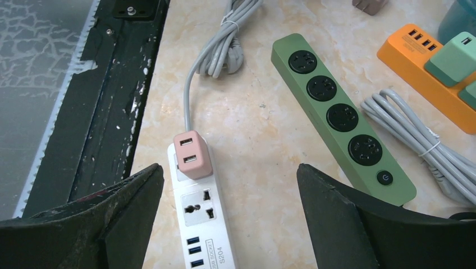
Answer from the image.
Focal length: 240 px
**In a top-to-bottom list of what's in the photo, would the strip at column 202, row 224 be placed after the plug at column 192, row 155?**
yes

**With a dark bar growing down from the image's top, would the strip at column 202, row 224 stay uncovered longer than the plug at column 192, row 155?**
yes

